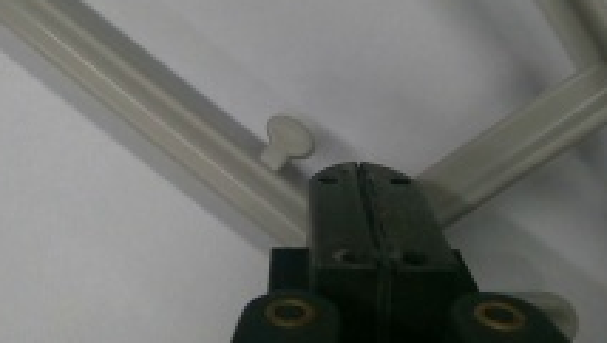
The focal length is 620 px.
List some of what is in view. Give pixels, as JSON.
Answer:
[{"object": "hanger", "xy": [106, 94]}]

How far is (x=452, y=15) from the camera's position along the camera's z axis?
0.132 metres

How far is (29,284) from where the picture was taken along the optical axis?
12.3 cm

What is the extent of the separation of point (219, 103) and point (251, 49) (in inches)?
0.54

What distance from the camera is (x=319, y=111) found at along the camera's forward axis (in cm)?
12.8

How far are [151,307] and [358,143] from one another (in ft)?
0.173

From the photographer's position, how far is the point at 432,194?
9.9 cm

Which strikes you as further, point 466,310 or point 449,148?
point 449,148

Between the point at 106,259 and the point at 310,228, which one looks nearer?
the point at 310,228

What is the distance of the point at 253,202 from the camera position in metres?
0.118

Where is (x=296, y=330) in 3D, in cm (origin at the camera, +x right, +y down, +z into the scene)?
(-0.1, 1.8, 6.8)

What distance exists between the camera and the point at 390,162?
12.3 centimetres

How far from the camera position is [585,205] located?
0.405 feet

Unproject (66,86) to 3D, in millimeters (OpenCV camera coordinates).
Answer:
(-52, -19, 133)

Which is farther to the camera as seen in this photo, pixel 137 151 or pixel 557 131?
pixel 137 151

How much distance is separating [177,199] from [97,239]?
0.71 inches

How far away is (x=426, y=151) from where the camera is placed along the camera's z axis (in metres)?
0.125

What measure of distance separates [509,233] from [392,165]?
2.7 cm
